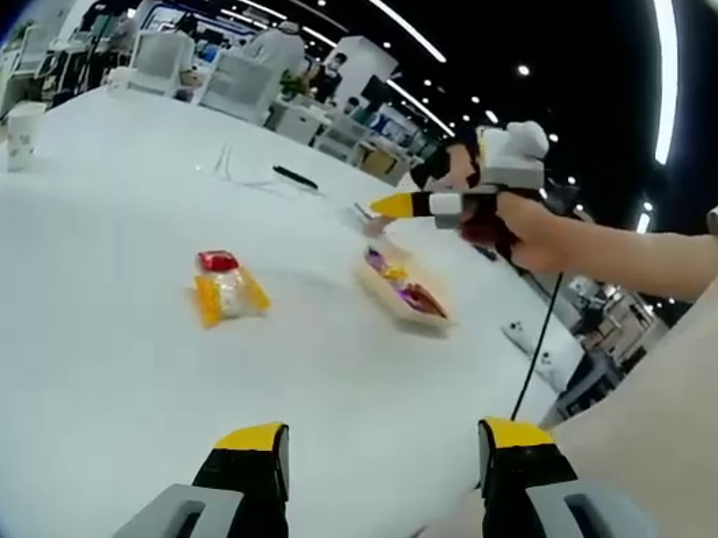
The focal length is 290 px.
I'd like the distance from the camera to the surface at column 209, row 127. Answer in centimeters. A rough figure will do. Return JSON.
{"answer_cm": 66}
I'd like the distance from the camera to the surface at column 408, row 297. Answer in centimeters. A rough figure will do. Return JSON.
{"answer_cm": 42}
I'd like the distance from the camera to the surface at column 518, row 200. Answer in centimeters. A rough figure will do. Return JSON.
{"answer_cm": 25}
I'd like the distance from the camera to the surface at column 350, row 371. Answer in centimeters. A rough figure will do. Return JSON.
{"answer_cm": 28}
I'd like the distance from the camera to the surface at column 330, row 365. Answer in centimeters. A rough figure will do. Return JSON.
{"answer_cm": 27}
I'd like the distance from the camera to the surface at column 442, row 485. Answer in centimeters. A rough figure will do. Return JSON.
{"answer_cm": 21}
